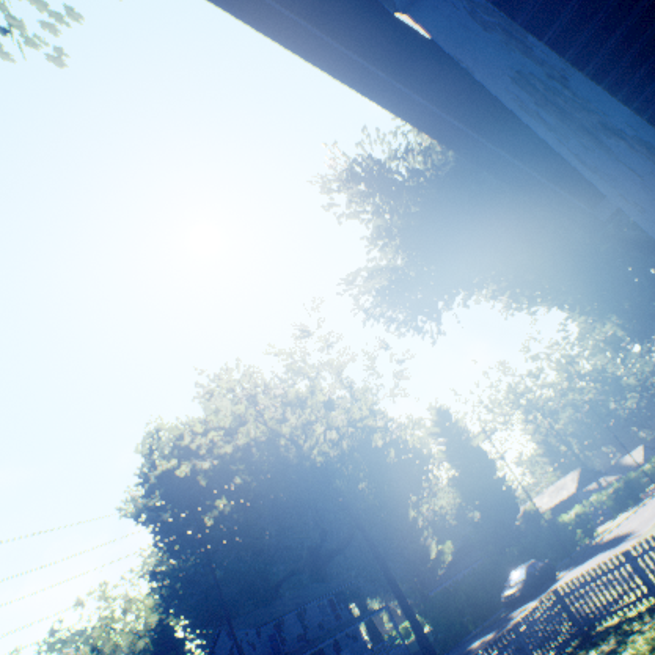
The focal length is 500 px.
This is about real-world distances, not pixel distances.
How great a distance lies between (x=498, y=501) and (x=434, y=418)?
394 inches

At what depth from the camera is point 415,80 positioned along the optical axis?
3.24 metres

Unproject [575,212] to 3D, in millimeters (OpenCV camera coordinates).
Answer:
(2077, -958, 3982)

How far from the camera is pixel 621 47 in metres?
2.71

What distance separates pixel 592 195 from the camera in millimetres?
4028

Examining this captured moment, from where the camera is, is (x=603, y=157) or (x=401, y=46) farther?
(x=401, y=46)

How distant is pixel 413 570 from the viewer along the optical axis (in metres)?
73.0

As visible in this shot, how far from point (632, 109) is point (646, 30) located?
0.63 metres

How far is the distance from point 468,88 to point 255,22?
1.44 m

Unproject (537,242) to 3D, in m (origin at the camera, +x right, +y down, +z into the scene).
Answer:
(11.58, -4.66, 26.36)

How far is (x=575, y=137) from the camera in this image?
1355 mm

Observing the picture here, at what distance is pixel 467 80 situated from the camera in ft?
10.7

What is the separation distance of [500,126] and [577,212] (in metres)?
1.07

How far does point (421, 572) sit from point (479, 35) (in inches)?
3255

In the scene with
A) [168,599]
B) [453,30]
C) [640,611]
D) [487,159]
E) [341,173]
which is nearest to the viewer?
[453,30]

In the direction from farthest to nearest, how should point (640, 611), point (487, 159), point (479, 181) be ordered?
point (479, 181) → point (640, 611) → point (487, 159)

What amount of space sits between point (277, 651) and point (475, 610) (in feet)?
68.1

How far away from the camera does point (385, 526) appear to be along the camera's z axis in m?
69.4

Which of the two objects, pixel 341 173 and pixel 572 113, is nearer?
pixel 572 113

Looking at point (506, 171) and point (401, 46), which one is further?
point (506, 171)

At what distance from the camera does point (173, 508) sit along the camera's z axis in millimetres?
63888

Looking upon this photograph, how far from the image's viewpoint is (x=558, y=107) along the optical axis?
1.39 metres

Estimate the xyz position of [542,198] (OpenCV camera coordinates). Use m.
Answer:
(1.80, -1.07, 4.00)
